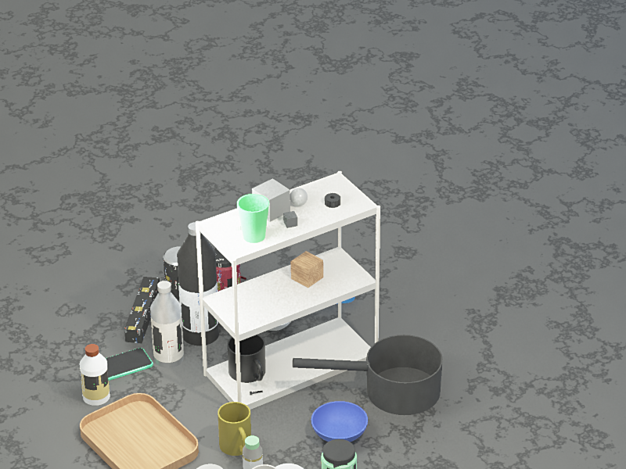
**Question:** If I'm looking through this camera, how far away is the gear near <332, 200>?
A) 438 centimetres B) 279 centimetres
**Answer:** A) 438 centimetres

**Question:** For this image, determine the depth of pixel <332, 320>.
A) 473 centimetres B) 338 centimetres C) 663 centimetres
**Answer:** A) 473 centimetres

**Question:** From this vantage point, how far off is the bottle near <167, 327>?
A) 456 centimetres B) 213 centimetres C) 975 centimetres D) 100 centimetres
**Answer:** A) 456 centimetres

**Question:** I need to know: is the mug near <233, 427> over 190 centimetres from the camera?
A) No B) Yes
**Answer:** B) Yes

